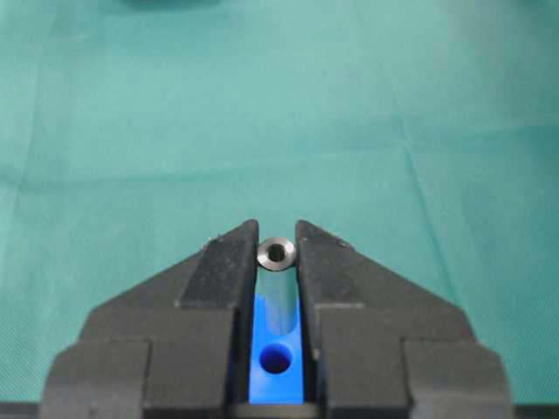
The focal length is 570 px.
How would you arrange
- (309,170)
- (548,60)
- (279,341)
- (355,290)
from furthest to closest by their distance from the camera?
(548,60) → (309,170) → (279,341) → (355,290)

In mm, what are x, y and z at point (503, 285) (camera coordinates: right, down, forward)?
(121, 36, 302)

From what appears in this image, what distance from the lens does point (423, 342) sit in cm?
8.3

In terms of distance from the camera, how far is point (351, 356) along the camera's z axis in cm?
8.3

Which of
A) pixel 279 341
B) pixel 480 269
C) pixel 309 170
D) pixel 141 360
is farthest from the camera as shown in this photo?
pixel 309 170

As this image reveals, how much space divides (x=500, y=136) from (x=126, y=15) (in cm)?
29.6

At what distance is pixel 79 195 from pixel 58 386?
0.935 ft

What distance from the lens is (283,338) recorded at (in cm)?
24.2

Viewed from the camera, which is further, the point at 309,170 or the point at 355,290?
the point at 309,170

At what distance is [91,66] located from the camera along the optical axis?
41.6 cm

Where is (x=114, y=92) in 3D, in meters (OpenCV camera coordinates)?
(-0.113, -0.089, 0.399)

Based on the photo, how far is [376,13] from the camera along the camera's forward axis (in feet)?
1.437

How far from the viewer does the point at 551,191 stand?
1.106ft

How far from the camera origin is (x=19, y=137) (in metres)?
0.377

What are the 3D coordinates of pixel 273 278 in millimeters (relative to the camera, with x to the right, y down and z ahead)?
(-1, 16, 153)

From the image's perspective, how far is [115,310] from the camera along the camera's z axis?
0.093 meters

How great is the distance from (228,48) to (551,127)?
231 mm

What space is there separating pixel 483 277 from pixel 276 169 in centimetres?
13.6

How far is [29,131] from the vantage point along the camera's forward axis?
1.246 ft

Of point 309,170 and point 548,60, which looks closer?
point 309,170

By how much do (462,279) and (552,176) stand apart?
0.096 metres

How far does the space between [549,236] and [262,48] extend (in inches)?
9.29

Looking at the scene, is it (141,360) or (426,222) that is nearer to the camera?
(141,360)
